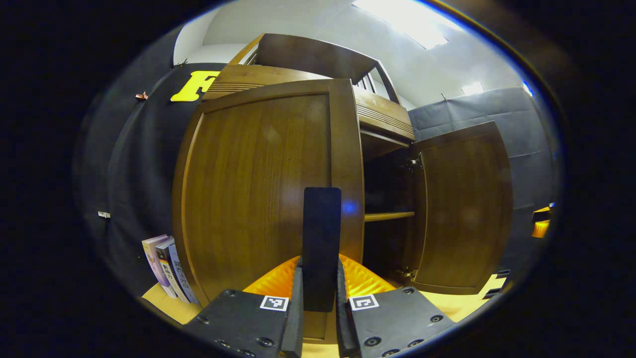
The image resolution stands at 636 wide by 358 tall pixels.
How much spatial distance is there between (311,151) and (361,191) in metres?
0.072

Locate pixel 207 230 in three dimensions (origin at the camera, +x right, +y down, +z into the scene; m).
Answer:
(-0.152, 0.080, 0.180)

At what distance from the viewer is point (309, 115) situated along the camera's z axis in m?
0.182

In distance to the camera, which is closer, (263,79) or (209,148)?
(209,148)

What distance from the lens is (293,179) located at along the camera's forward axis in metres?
0.170

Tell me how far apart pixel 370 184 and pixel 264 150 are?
19.97 inches

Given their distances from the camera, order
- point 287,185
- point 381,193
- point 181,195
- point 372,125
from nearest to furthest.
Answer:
point 287,185
point 181,195
point 372,125
point 381,193

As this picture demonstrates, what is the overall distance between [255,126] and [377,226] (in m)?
0.552

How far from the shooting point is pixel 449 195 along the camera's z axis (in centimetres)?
29.7

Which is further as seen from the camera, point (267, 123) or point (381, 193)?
point (381, 193)

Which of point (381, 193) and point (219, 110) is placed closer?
point (219, 110)

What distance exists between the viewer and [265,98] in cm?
19.0

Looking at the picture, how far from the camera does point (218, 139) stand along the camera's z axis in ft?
0.638

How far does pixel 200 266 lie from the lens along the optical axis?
0.568 feet

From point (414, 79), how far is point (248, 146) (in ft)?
7.616

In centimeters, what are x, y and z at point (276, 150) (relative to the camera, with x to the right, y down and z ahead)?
(-4.5, -4.1, 17.7)

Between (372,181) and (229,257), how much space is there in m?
0.554

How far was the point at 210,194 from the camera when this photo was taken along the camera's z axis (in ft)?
0.612

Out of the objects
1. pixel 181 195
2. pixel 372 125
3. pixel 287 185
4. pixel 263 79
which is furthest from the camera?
pixel 372 125

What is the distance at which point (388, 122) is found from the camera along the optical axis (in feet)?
1.237

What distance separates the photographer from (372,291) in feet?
0.230

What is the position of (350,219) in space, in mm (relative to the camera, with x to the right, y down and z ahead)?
(36, 42, 153)

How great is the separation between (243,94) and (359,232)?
0.893 feet
